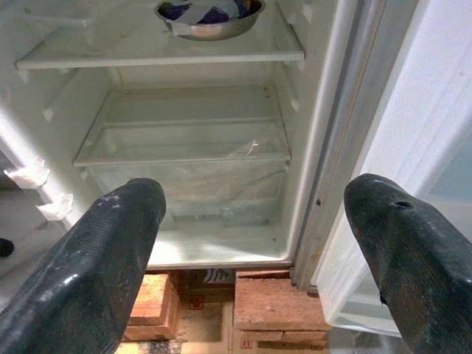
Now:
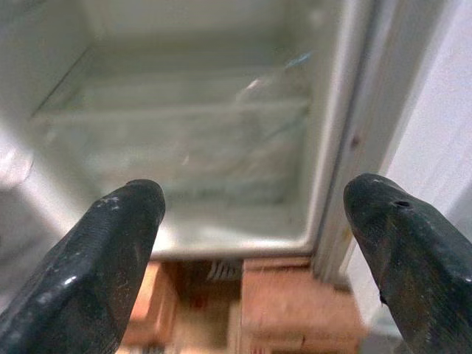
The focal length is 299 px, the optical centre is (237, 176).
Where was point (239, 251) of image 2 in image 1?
[232, 262]
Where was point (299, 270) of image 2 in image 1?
[280, 278]
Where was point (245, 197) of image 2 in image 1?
[237, 219]
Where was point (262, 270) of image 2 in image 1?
[252, 278]
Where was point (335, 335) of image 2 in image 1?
[308, 330]
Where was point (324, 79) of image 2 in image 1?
[299, 147]
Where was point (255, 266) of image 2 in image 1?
[245, 275]
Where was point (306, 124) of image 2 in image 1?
[287, 169]
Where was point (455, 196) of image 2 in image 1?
hidden
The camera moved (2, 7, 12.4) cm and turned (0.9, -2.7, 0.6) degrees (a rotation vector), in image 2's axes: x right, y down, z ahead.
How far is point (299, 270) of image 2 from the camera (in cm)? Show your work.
In image 1: (280, 278)
Lens distortion: small
With the camera's turn undone = (280, 278) rotated by (-0.9, 2.7, -0.6) degrees = (296, 284)
Shift in y = 284 - 270 = 14 px
Pixels from centre = 284 - 176 = 108 px
Depth = (focal length * move down - pixels from centre * move ahead) / shift = (299 * 7 - 108 * 12.4) / 14 = (2093 - 1339.2) / 14 = 753.8 / 14 = 53.8 cm
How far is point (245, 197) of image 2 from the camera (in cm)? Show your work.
In image 1: (237, 219)
Lens distortion: small
With the camera's turn undone = (237, 219) rotated by (-0.9, 2.7, -0.6) degrees = (252, 224)
Shift in y = 224 - 197 = 27 px
Pixels from centre = 224 - 176 = 48 px
Depth = (focal length * move down - pixels from centre * move ahead) / shift = (299 * 7 - 48 * 12.4) / 27 = (2093 - 595.2) / 27 = 1497.8 / 27 = 55.5 cm
